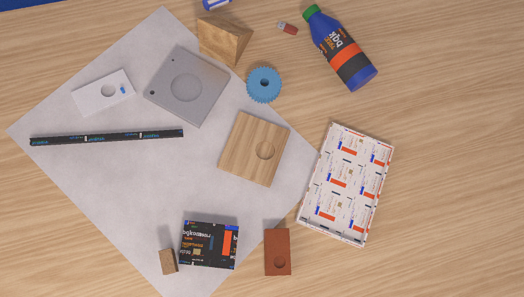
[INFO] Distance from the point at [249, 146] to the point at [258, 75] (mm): 115 mm
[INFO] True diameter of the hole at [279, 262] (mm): 17 mm
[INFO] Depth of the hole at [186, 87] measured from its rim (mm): 8 mm
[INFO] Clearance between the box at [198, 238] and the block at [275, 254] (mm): 37 mm
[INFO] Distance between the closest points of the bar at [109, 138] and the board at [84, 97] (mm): 27 mm
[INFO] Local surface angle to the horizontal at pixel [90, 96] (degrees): 0 degrees
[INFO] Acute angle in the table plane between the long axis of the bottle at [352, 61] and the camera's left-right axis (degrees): 55 degrees
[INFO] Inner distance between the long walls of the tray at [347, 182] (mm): 100 mm
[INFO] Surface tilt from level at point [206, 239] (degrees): 0 degrees
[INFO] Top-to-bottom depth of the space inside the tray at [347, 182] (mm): 14 mm
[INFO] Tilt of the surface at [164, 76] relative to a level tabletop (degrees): 0 degrees
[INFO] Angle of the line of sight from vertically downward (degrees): 16 degrees
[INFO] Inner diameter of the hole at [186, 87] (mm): 49 mm
